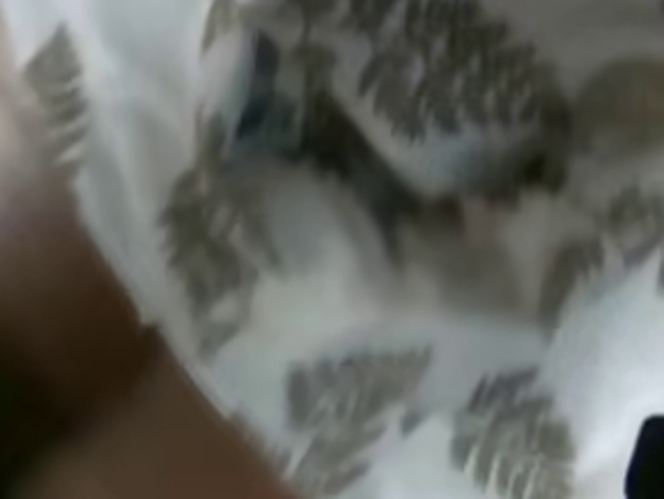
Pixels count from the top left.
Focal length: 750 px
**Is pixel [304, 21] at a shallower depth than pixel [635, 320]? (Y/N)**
Y

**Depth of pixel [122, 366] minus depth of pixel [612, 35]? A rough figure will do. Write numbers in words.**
Forty-five millimetres

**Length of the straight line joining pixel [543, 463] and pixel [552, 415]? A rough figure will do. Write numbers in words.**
Twenty-three millimetres

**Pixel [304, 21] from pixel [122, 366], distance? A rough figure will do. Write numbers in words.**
One hundred twenty-four millimetres

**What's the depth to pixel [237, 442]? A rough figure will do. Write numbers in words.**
Two hundred fifty-one millimetres

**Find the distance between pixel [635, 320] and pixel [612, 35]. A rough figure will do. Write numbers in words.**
Eighty-six millimetres

